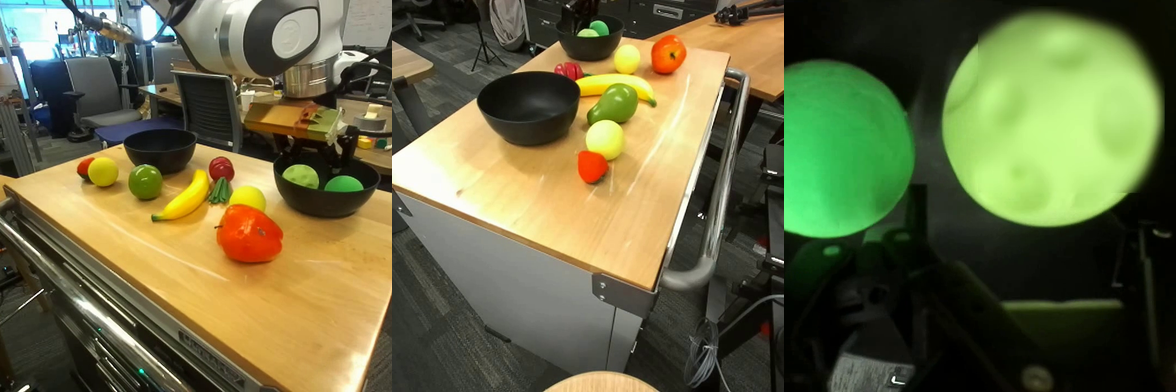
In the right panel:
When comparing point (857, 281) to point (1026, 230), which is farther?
point (1026, 230)

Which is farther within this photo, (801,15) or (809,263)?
(801,15)

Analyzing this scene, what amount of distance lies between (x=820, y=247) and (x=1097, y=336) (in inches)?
2.93

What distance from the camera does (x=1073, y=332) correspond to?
90 mm

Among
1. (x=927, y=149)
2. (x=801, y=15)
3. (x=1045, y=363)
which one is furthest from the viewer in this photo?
(x=927, y=149)

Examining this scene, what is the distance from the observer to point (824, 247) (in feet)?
0.371

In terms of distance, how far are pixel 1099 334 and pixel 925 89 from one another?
11.3 cm

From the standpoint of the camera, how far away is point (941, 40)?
15.1 centimetres

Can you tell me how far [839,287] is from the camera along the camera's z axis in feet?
0.339

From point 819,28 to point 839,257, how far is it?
8.7 centimetres

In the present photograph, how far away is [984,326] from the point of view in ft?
0.263

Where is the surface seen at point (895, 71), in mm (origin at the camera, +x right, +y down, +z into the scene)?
(-33, -48, 159)

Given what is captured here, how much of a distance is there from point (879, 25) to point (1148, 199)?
0.377ft

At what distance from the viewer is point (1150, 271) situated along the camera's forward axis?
0.331 ft

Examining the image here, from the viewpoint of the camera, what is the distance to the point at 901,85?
0.162 m

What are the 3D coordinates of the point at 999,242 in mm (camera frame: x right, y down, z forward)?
(9, 23, 203)

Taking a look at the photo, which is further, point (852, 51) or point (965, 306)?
point (852, 51)

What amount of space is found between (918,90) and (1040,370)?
12.2 centimetres

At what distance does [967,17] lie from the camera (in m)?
0.146

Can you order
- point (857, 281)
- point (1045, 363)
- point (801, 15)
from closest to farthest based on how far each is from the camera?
point (1045, 363)
point (857, 281)
point (801, 15)

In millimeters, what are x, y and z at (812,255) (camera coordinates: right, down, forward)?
(-46, 16, 109)

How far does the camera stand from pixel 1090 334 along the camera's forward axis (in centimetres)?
9.0
